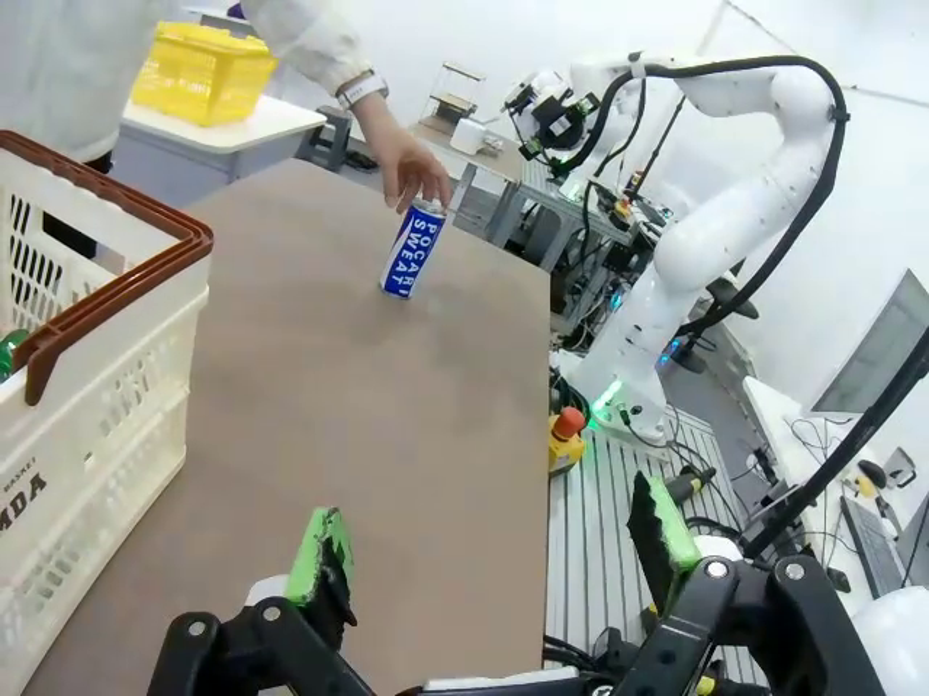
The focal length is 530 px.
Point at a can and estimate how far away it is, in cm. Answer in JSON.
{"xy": [424, 221], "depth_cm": 68.2}
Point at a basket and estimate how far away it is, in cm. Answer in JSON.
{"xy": [205, 76], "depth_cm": 89.7}
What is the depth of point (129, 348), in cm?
23.7
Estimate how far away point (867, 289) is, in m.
2.472
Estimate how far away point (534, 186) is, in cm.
242.5
